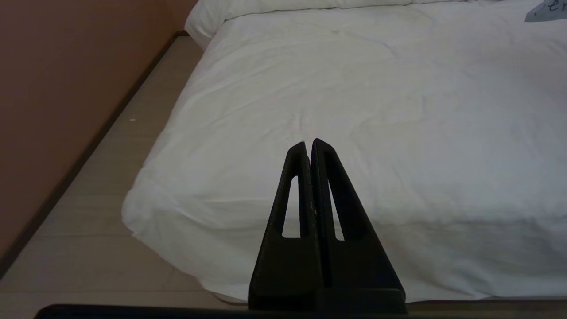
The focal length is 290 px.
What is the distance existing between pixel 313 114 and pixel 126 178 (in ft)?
3.380

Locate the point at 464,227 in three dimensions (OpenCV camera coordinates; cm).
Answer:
(28.5, 10.4, 45.0)

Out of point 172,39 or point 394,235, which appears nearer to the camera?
point 394,235

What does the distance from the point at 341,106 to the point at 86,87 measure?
1368 millimetres

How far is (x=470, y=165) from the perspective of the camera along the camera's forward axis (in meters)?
0.469

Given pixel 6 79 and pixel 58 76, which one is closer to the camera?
pixel 6 79

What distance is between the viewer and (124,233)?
1.058m

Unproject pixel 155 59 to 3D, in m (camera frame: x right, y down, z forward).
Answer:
(-0.949, -0.751, 2.092)

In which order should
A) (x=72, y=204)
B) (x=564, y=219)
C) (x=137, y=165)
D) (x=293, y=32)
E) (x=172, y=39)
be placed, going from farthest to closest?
1. (x=172, y=39)
2. (x=137, y=165)
3. (x=72, y=204)
4. (x=293, y=32)
5. (x=564, y=219)

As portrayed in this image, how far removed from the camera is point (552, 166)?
459 millimetres

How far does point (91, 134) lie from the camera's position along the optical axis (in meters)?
1.408

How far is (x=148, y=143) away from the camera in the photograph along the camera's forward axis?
1.417 m

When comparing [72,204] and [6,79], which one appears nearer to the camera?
[6,79]

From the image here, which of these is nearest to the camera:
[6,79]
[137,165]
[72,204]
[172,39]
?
[6,79]

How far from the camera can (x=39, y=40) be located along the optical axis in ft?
3.734

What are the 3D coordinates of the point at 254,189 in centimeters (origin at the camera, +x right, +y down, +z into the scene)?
(-4.8, 4.4, 45.7)

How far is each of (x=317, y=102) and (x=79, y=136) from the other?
1.262 metres

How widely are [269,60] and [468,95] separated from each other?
1.558 feet

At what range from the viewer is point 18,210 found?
1.029 meters

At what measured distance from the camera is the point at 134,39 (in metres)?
1.837

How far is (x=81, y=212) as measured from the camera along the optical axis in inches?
44.72

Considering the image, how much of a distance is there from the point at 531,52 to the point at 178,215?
96.3 cm

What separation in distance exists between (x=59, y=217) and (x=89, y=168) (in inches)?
10.47
